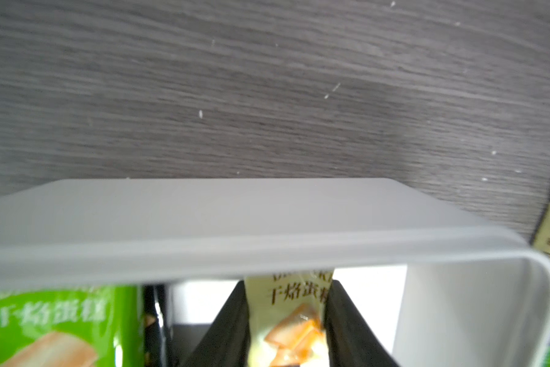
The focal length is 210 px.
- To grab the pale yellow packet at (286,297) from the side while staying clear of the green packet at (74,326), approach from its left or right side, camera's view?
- right
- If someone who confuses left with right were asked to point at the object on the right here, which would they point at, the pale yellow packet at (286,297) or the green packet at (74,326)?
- the green packet
